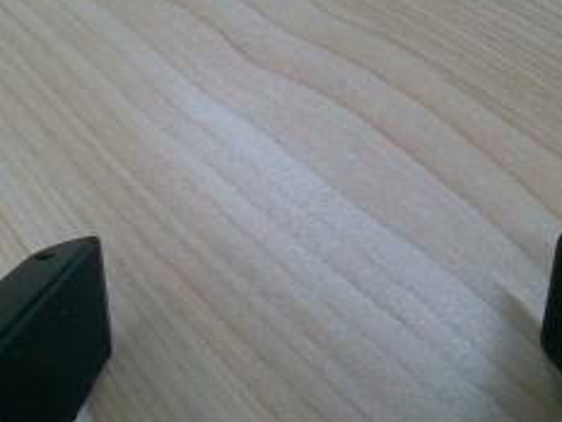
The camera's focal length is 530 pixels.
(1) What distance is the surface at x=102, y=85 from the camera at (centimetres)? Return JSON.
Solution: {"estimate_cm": 13.2}
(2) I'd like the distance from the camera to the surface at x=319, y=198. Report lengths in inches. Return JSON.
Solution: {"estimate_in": 4.6}
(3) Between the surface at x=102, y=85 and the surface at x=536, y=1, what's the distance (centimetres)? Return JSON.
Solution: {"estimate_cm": 12.1}
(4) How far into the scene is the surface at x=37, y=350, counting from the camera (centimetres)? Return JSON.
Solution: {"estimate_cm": 6.4}
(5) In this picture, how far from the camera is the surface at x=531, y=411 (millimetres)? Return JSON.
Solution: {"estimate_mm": 94}
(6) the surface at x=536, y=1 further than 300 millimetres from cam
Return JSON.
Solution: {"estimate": false}
